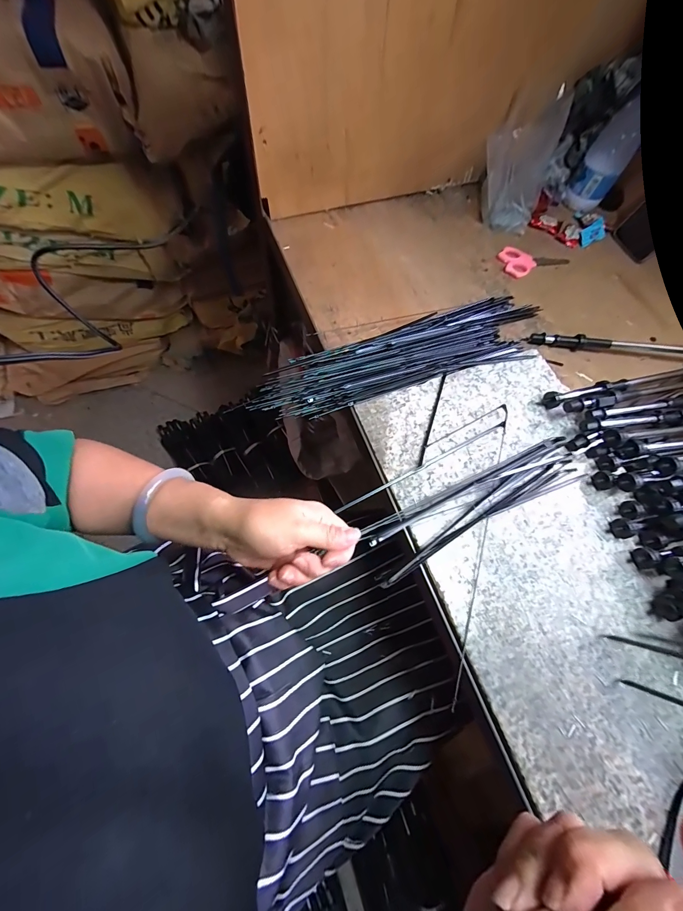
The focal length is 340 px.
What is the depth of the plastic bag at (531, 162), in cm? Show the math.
Opposite edges: (564, 93), (514, 234)
Physical span ≈ 22.6 cm
Span in the image = √((564 − 514)² + (234 − 93)²) = 150 px
Distance = focal length × physical span ÷ span in the image = 340 × 22.6 ÷ 150 = 51.2 cm
